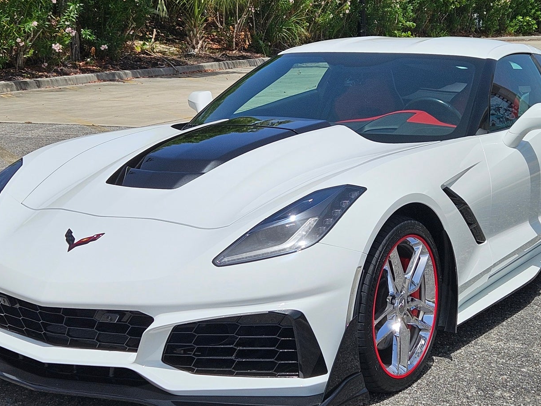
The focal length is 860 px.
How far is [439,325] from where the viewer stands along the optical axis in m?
3.34

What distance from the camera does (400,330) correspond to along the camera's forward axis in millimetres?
3080

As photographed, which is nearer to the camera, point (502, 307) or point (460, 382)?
point (460, 382)

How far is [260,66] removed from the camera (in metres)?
4.85

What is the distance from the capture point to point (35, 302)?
9.23ft

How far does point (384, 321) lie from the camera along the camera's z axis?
9.87 feet

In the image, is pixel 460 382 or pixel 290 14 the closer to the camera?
pixel 460 382

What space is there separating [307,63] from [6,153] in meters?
4.99

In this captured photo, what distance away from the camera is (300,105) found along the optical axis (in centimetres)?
418

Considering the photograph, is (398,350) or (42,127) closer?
(398,350)

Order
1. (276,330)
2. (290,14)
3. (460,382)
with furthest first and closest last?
(290,14) → (460,382) → (276,330)

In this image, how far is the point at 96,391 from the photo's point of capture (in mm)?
2754

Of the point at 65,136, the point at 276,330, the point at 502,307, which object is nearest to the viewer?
the point at 276,330

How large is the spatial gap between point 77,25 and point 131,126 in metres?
9.03

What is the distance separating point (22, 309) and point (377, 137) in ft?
5.40

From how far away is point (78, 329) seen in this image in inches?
110

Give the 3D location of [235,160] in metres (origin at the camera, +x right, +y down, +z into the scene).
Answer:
(-0.13, -0.16, 3.34)

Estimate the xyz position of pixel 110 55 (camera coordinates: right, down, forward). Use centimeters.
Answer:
(-354, -326, 1925)

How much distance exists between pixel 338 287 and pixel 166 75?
55.4 feet

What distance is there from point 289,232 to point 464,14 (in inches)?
1270

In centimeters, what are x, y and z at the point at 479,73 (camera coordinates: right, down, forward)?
(100, -62, 405)

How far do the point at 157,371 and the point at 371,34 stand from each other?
88.8ft

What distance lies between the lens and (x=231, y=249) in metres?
2.80
